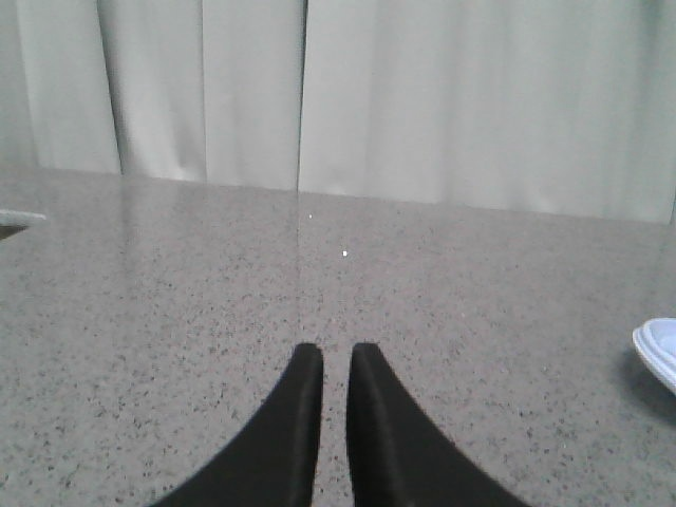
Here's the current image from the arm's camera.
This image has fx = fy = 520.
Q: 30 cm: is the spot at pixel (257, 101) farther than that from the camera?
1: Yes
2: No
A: 1
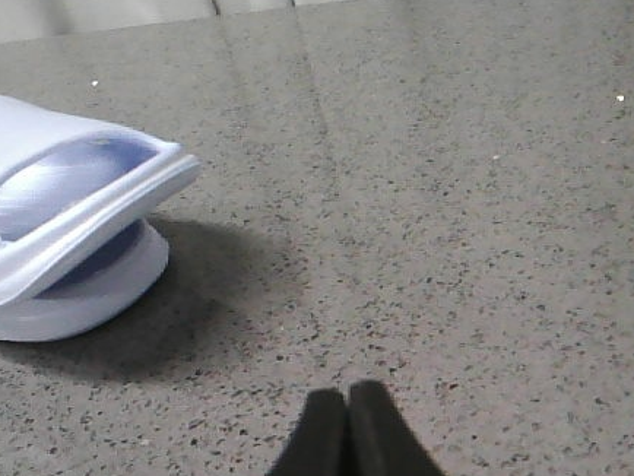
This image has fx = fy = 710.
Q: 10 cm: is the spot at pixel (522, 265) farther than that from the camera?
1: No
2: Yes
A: 2
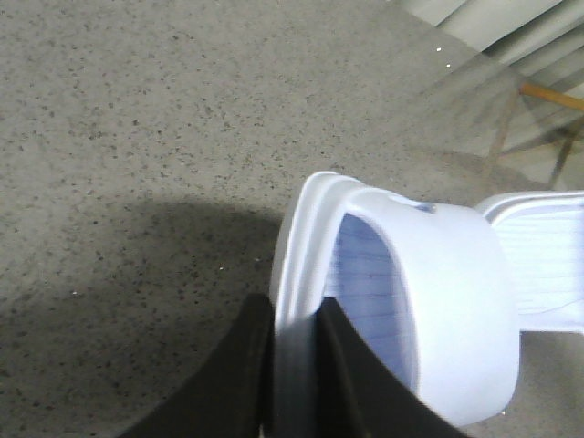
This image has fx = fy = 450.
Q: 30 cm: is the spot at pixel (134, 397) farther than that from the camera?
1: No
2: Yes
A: 1
